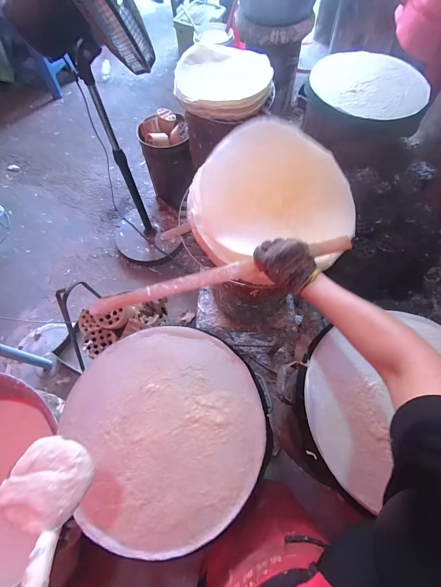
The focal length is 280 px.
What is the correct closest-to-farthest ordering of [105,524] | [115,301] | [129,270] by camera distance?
[105,524] < [115,301] < [129,270]

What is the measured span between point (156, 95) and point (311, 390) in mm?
2633

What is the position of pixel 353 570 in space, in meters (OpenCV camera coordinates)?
(0.118, 0.247, 0.247)

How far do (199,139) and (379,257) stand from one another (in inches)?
35.15

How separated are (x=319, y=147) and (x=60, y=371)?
1382 mm

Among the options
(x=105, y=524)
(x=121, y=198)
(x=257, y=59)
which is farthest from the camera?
(x=121, y=198)

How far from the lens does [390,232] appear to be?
111.2cm

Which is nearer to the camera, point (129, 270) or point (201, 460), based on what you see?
point (201, 460)

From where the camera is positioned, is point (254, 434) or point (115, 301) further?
point (115, 301)

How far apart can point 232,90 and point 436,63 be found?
2.847 feet

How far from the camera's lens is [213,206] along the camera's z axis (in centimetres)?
64.0

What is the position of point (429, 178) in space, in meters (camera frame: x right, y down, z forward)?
(0.842, -0.463, 1.119)

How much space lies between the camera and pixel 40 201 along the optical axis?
1.833m

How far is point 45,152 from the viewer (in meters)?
1.973

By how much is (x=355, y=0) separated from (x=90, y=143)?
5.872 ft

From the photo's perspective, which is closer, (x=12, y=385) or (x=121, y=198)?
(x=12, y=385)

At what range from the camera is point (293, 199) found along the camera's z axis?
2.076 feet

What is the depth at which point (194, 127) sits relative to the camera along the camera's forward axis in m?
1.174

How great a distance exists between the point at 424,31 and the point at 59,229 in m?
2.051

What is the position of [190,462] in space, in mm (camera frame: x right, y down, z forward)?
(-53, 297, 487)

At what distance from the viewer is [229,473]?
0.482 m

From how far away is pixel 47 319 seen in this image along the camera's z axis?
1465 millimetres

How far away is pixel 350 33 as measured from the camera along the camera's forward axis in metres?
1.591
